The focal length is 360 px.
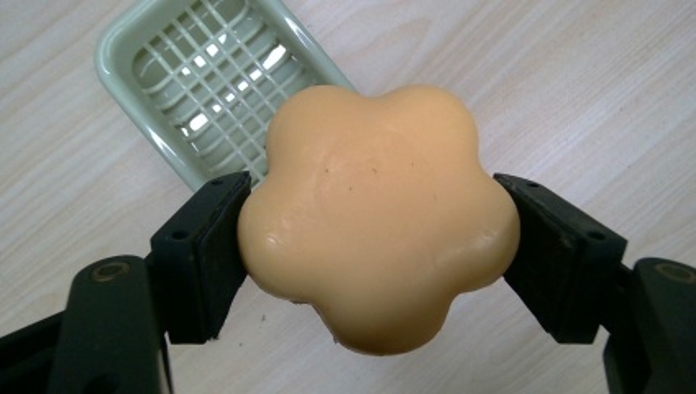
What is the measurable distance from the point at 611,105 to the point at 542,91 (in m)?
0.039

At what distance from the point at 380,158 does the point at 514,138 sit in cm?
15.0

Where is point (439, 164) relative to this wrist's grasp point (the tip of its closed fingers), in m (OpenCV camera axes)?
(0.009, -0.008, -0.039)

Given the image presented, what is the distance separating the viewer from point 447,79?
19.2 cm

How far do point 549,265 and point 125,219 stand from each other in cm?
20.1

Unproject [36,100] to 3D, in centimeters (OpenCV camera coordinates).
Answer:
(-16.7, -5.2, 18.9)

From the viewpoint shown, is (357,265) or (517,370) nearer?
(357,265)

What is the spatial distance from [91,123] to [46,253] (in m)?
0.075

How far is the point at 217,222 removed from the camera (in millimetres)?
74

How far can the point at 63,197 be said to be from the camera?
19.1 centimetres

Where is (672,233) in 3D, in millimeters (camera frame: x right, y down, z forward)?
(179, 20, 196)

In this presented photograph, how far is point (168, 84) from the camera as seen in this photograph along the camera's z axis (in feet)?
0.591

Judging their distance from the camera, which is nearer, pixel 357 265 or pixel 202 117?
pixel 357 265

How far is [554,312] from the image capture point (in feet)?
0.246

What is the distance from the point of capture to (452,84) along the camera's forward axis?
192 millimetres

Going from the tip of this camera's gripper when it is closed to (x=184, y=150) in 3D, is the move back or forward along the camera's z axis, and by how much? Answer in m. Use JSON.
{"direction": "forward", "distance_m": 0.060}

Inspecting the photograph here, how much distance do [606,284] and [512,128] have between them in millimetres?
140

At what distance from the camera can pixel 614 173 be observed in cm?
19.4

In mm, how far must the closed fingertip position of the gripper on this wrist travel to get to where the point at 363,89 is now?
99

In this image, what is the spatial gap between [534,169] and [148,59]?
20.7cm

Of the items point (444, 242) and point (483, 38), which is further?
point (483, 38)

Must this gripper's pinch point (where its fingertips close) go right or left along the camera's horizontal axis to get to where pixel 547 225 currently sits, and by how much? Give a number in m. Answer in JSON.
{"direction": "right", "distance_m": 0.033}

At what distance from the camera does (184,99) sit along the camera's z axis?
18.3cm

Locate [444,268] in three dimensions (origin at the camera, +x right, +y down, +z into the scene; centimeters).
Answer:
(1.9, 1.4, 6.9)

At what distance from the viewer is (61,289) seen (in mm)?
193
